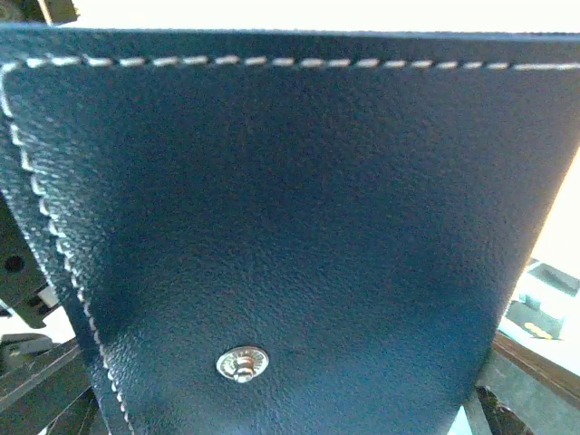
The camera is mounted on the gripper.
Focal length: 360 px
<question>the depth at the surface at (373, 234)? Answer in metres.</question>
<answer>0.058 metres</answer>
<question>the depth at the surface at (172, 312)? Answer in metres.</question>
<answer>0.062 metres</answer>
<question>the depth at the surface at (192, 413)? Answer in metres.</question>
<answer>0.076 metres</answer>
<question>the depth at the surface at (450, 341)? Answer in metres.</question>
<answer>0.073 metres</answer>
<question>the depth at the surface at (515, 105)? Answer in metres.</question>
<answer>0.051 metres</answer>
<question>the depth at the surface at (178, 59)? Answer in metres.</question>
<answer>0.044 metres</answer>
